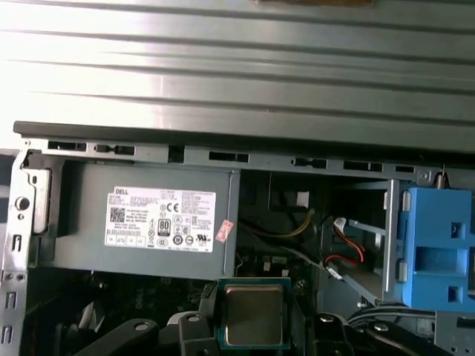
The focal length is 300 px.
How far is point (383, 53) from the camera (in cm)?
36.9
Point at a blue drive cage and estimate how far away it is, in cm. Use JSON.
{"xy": [438, 251], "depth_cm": 19.9}
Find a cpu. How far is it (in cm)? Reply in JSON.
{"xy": [255, 316], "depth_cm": 15.0}
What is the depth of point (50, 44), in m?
0.38
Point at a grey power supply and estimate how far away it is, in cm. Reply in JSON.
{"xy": [141, 222], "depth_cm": 20.9}
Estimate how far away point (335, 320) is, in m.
0.11
